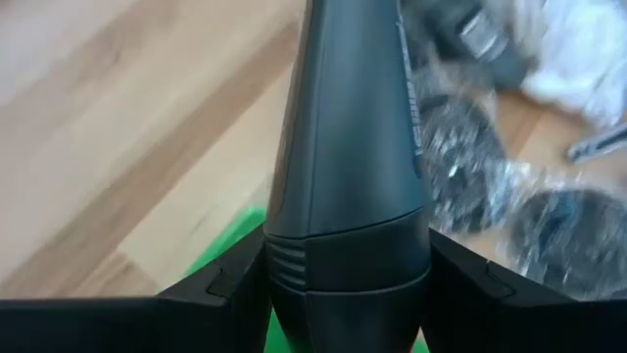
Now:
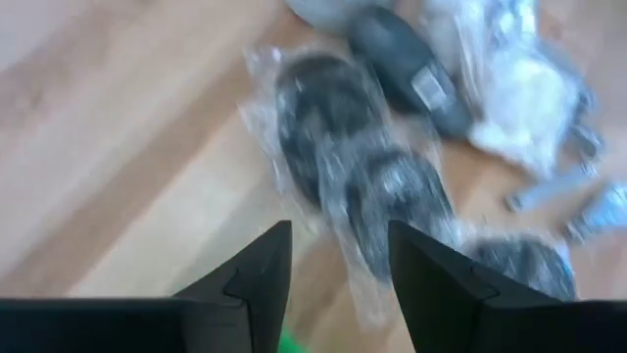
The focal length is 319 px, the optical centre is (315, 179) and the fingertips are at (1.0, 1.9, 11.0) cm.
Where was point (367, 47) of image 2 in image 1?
[417, 1]
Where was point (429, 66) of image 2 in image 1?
[478, 14]
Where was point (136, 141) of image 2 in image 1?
[198, 94]
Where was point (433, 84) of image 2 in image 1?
[481, 33]
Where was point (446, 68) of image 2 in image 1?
[496, 19]
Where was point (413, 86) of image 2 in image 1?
[461, 35]
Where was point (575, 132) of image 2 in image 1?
out of view
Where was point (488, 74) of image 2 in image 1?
[542, 20]
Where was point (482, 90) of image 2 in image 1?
[536, 39]
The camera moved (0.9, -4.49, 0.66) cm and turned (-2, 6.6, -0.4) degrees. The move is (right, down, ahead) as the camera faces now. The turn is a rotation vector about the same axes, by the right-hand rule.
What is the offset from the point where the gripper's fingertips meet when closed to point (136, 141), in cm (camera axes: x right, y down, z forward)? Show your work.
Same point in image 1: (198, 94)
Lens distortion: small
Without the rotation = (198, 94) rotated by (2, -6.6, 0.4) degrees = (153, 76)
Parallax in y = 76 - 141 = -65 px
Pixels from centre = 76 - 179 = -103 px
Depth = (focal length * move down - pixels from centre * move ahead) / parallax = (319 * (-4.49) - (-103) * 0.66) / (-65) = (-1432.31 - (-67.98)) / (-65) = -1364.33 / (-65) = 21.0 cm
Right of the camera = (x - centre x) * depth / focal length = (136 - 315) * 21.0 / 319 = -11.8 cm
Down from the camera = (y - centre y) * depth / focal length = (141 - 179) * 21.0 / 319 = -2.5 cm
Offset = (right, down, depth) - fingertips = (-11.8, -2.5, 21.0) - (1.0, 1.9, 11.0) = (-12.8, -4.4, 10.0) cm
Between the fingers? no
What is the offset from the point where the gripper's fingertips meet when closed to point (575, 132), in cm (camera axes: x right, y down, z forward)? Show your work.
Same point in image 1: out of view, so can't triangulate
Depth: about 26.5 cm
Right of the camera: about 22.0 cm
Down from the camera: about -4.0 cm
Offset = (right, down, depth) - fingertips = (22.0, -4.0, 26.5) - (1.0, 1.9, 11.0) = (21.0, -5.9, 15.5) cm
Between the fingers? no
